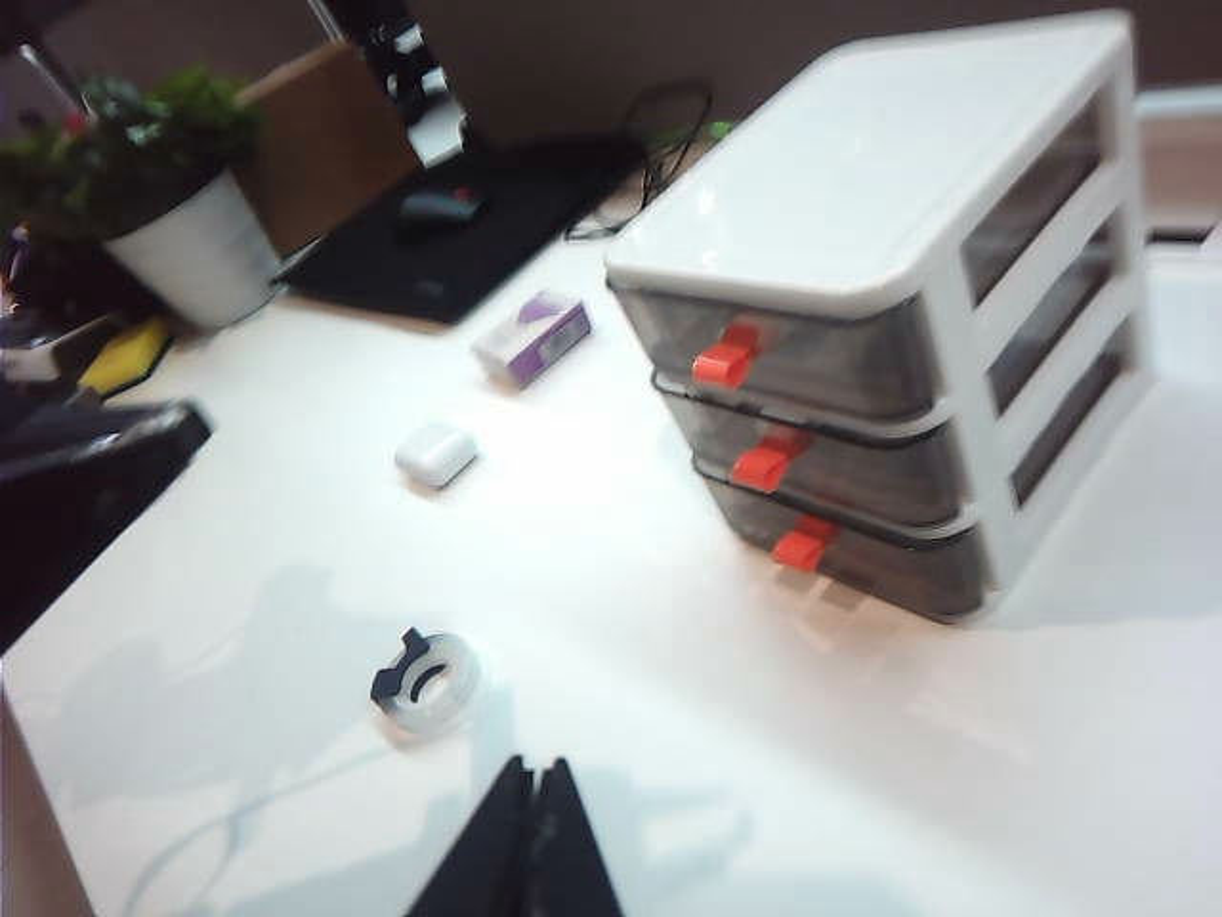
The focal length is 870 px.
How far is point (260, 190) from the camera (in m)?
1.03
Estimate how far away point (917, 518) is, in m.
0.30
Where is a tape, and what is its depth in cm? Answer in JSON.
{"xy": [426, 682], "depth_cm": 42.6}
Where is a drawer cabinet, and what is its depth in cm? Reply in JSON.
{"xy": [900, 306], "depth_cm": 25.1}
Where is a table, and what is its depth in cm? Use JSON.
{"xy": [631, 631], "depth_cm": 40.2}
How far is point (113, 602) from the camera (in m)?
0.62
